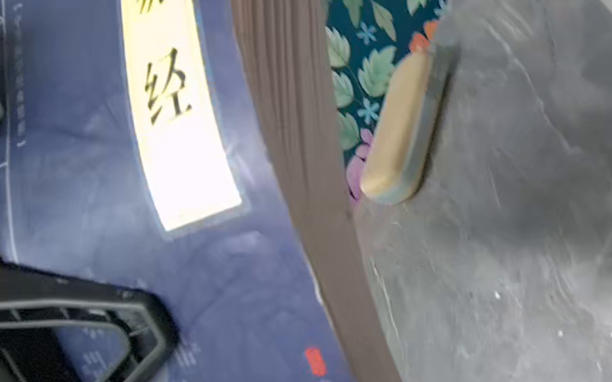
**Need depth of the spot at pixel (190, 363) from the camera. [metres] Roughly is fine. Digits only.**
0.17

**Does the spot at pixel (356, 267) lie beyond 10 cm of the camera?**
yes

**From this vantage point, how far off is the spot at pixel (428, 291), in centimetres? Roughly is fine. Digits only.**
46

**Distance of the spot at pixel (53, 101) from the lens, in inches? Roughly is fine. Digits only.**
8

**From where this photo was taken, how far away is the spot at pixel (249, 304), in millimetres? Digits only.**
143

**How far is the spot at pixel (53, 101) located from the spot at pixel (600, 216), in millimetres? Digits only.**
308

